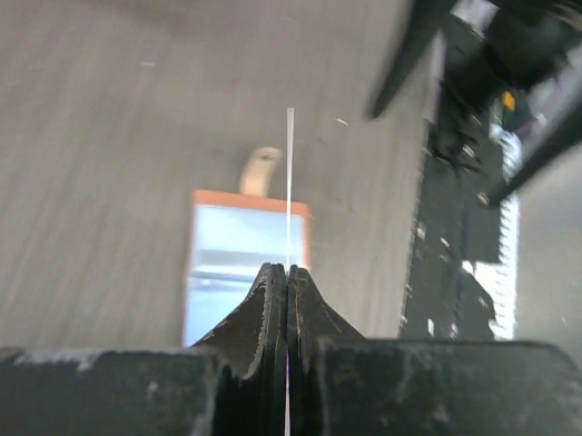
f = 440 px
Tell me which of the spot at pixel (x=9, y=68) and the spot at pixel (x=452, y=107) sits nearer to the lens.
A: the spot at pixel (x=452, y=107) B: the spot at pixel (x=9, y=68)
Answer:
B: the spot at pixel (x=9, y=68)
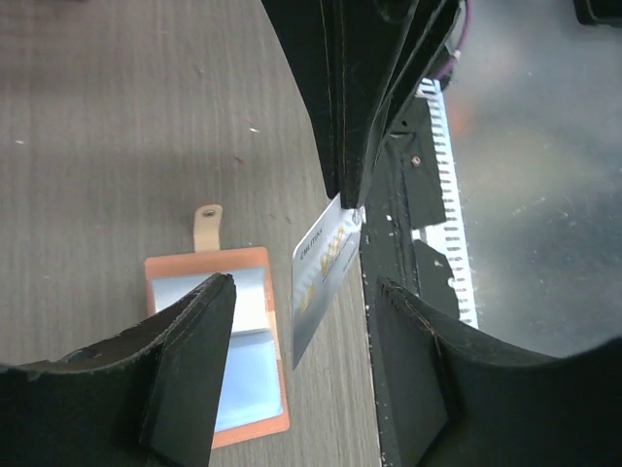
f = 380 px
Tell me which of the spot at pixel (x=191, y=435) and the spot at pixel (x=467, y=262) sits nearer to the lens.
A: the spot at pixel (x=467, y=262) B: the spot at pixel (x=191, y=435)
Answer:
B: the spot at pixel (x=191, y=435)
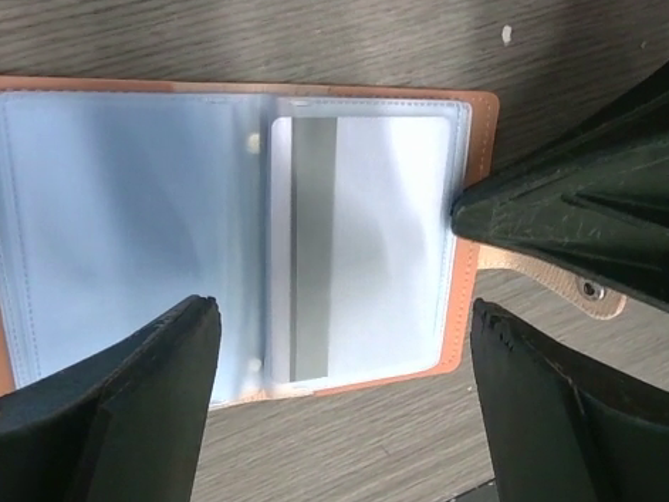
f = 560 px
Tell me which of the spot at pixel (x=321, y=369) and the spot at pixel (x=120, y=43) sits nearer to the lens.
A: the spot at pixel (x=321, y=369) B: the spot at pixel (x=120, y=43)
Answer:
B: the spot at pixel (x=120, y=43)
